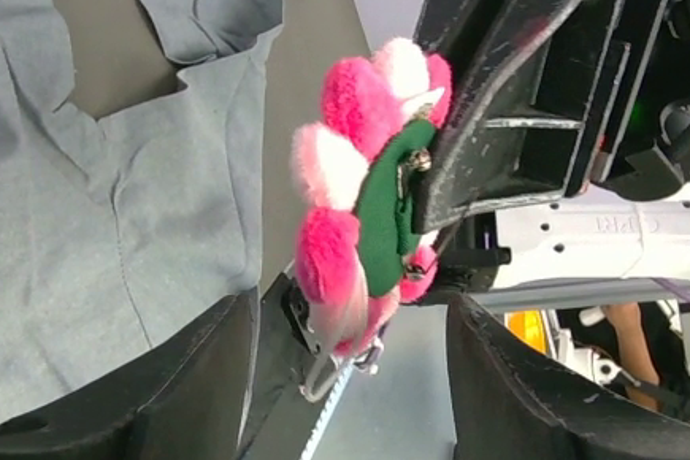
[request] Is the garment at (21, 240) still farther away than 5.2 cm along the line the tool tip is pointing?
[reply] Yep
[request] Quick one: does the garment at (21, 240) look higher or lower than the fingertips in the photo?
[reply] In the photo, the garment at (21, 240) appears higher than the fingertips.
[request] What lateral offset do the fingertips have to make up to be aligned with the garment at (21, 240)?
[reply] Something like 14.3 cm left.
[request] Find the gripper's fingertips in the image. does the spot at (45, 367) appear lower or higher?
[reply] In the image, the spot at (45, 367) appears lower than the gripper's fingertips.
